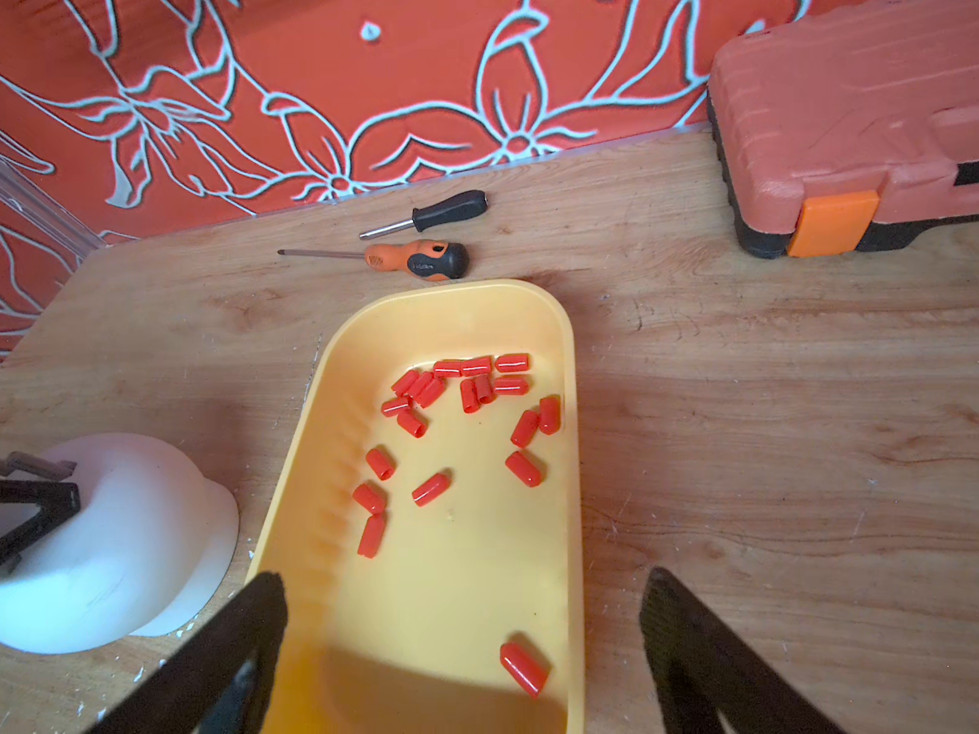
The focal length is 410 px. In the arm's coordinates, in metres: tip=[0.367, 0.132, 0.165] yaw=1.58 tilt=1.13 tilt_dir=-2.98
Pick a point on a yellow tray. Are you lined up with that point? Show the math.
Yellow tray: at (400, 622)
Where the gripper would land if lowered vertically: (556, 644)
Gap right in the image ≈ -0.088 m
Gap up in the image ≈ 0.010 m
Image right, in the arm's axes = (cos(yaw), sin(yaw)) = (cos(1.58), sin(1.58)) = (-0.009, 1.000)
Image up, in the arm's axes = (-sin(yaw), cos(yaw)) = (-1.000, -0.009)
Move = gap right · image right + gap up · image up = -0.088 · (-0.009, 1.000) + 0.010 · (-1.000, -0.009) = (-0.009, -0.088) m
New position = tip + move = (0.367, 0.132) + (-0.009, -0.088) = (0.358, 0.044) m
Length of the move = √((-0.009)² + (-0.088)²) = 0.088 m
Lined up (within 0.02 m)? 0.088 ≥ 0.02, so no
